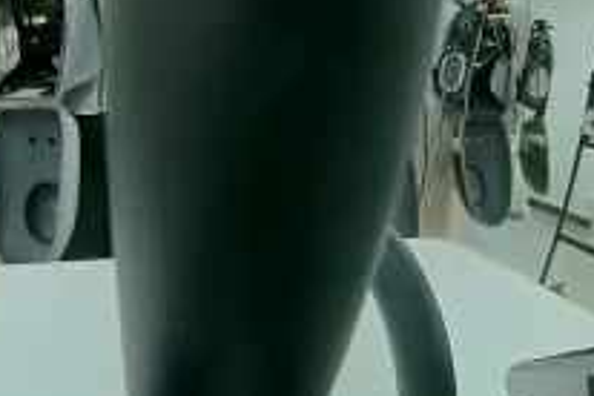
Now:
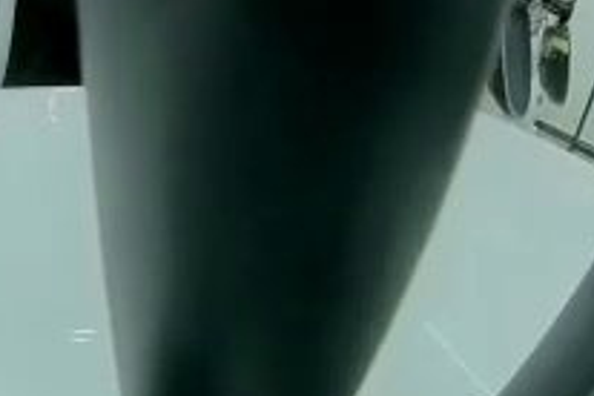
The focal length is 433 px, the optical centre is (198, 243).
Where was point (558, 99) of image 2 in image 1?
[540, 188]
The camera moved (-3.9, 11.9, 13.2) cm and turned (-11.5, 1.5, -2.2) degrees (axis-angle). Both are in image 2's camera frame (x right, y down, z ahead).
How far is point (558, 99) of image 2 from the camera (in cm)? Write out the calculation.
Match in image 1: (540, 188)
Lens distortion: too large to triangulate
Depth ≈ 175.6 cm
